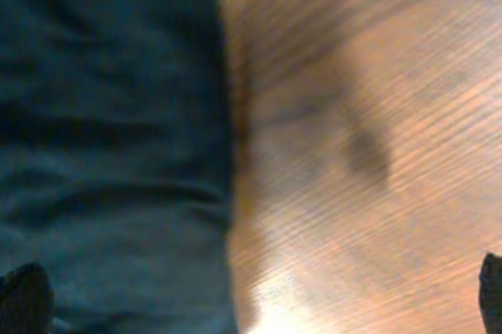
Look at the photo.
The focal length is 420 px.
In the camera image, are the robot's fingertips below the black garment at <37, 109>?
Yes.
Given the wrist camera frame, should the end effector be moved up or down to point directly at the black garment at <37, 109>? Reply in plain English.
The gripper should go up.
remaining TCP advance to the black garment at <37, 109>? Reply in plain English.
Approximately 6.5 centimeters.
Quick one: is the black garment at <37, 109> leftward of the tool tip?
yes
